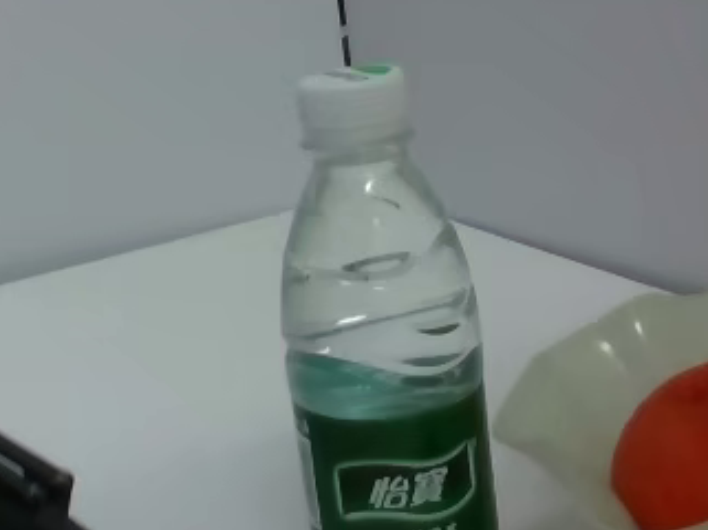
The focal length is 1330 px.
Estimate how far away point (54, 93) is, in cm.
87.0
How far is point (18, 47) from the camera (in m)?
0.85
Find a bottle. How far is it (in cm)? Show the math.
Pixel: (378, 290)
Endpoints: (287, 372), (482, 352)
Size in the image = √((482 - 287)² + (372 - 352)²) = 196 px
Physical size ≈ 5.8 cm
Distance from the camera = focal length × physical size / size in the image = 1330 × 5.8 / 196 = 39.4 cm
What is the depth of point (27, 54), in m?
0.86
